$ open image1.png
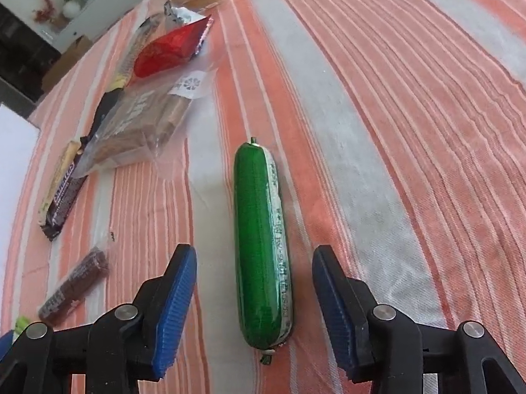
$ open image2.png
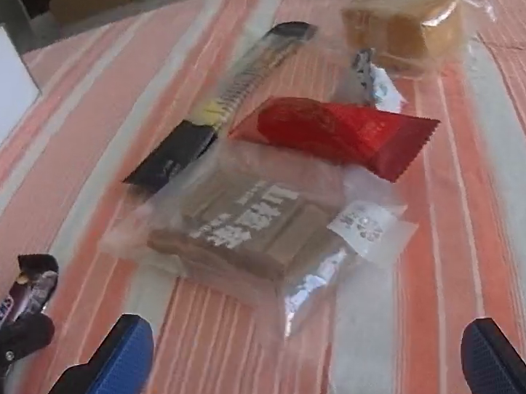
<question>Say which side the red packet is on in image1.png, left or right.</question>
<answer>Left.</answer>
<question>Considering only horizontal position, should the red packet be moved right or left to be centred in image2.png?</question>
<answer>Left.</answer>
